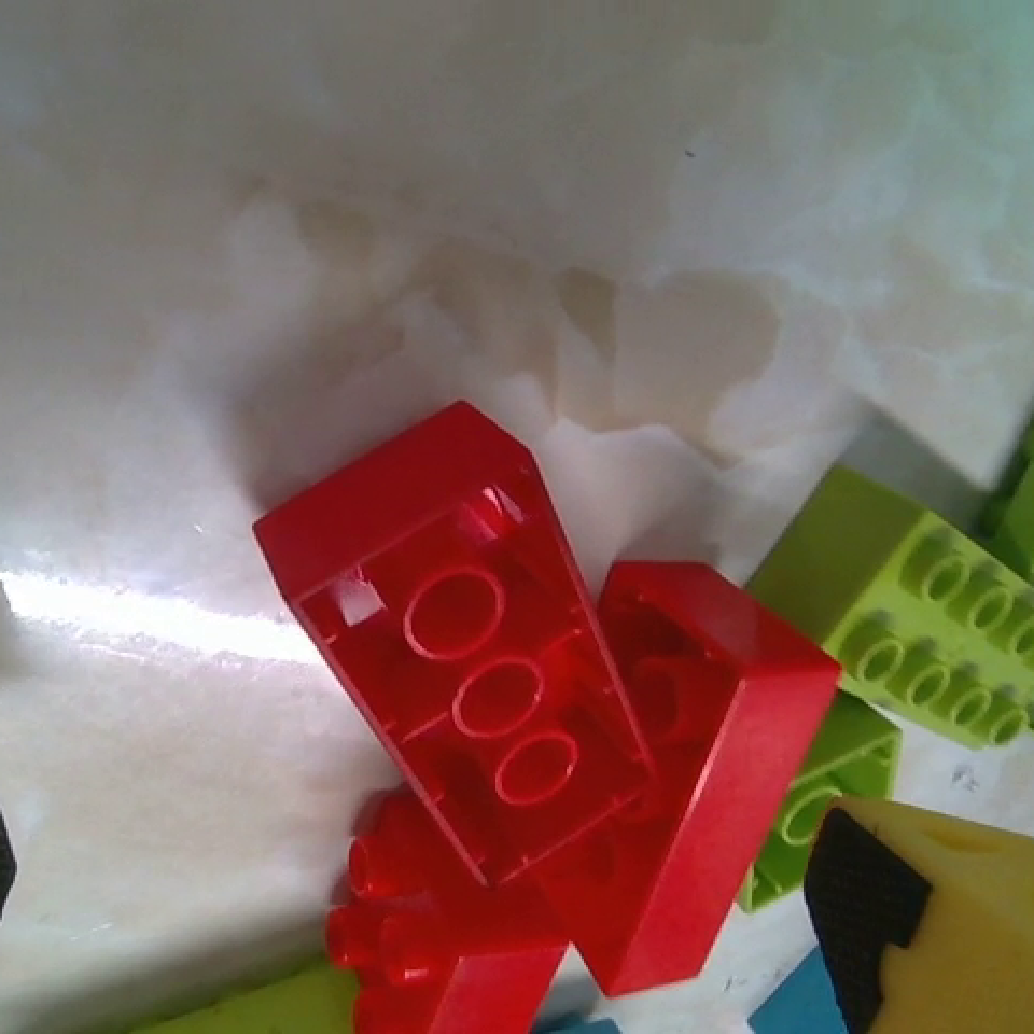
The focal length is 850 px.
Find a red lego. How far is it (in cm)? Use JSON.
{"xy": [451, 953], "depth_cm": 11.9}
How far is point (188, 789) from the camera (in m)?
0.127
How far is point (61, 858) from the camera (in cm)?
12.5
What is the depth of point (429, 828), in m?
0.136
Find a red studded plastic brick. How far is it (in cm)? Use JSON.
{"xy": [427, 571], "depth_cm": 9.9}
